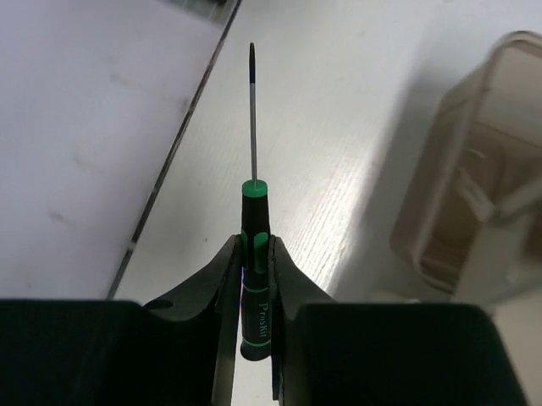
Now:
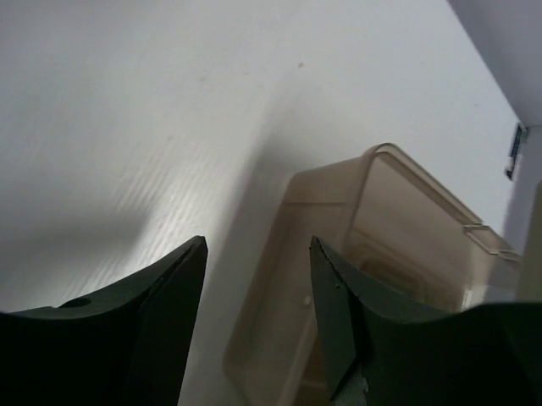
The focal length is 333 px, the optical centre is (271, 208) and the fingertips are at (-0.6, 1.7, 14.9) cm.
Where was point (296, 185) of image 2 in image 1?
[446, 100]
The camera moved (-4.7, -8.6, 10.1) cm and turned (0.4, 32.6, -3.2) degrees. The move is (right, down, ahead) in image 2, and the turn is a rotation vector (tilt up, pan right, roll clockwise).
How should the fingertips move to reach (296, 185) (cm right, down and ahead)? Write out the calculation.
In image 1: (446, 100)
Lens distortion: small
Without the rotation = (446, 100) rotated by (-0.4, -32.6, 3.2) degrees = (247, 119)
Parallax in y = 119 - 185 = -66 px
Pixels from centre = 119 - 208 = -89 px
Depth = (focal length * move down - pixels from centre * move ahead) / parallax = (333 * (-8.6) - (-89) * 10.1) / (-66) = (-2863.8 - (-898.9)) / (-66) = -1964.9 / (-66) = 29.8 cm
Right of the camera = (x - centre x) * depth / focal length = (296 - 271) * 29.8 / 333 = 2.2 cm
Down from the camera = (y - centre y) * depth / focal length = (185 - 208) * 29.8 / 333 = -2.1 cm
From the fingertips = (right, down, depth) - fingertips = (2.2, -2.1, 29.8) - (-0.6, 1.7, 14.9) = (2.8, -3.8, 14.9) cm
Between the fingers? no
